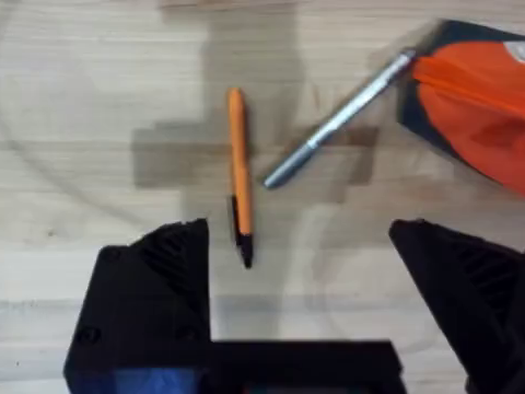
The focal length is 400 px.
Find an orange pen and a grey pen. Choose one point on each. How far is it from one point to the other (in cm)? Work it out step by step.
Orange pen: at (242, 212), depth ≈ 31.6 cm
Grey pen: at (295, 160), depth ≈ 30.3 cm
Gap in the image plane ≈ 5.7 cm
Depth gap = 31.6 - 30.3 = 1.3 cm
Straight-line distance = √(gap in the image plane² + depth gap²) = √(5.7² + 1.3²) = 5.8 cm
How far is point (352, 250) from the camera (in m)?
0.347
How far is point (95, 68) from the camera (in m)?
0.278
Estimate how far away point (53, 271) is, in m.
0.333
